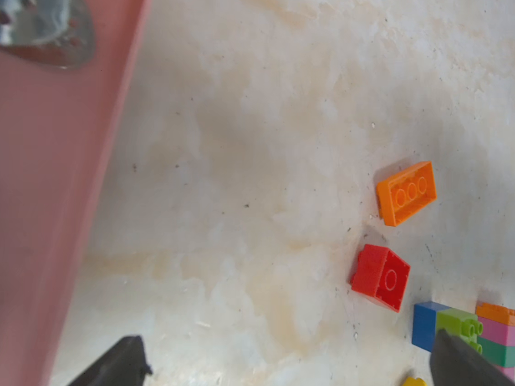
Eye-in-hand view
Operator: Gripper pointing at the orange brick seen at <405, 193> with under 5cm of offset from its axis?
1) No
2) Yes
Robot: 1)
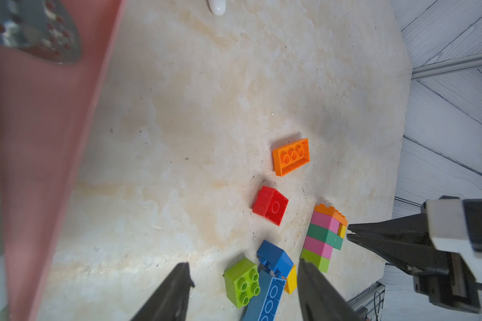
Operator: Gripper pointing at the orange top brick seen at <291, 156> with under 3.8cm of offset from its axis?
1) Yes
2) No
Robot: 2)
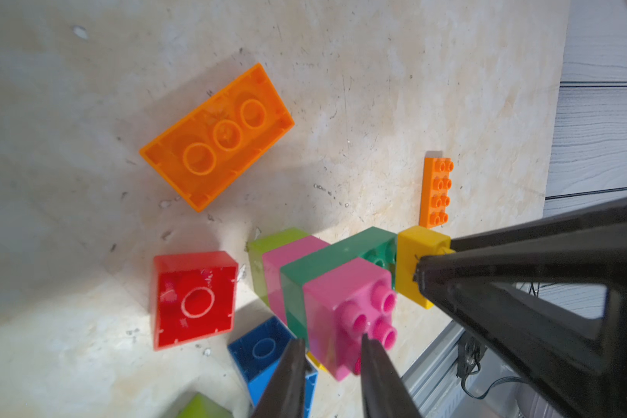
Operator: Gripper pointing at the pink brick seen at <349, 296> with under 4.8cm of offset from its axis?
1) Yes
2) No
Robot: 1)
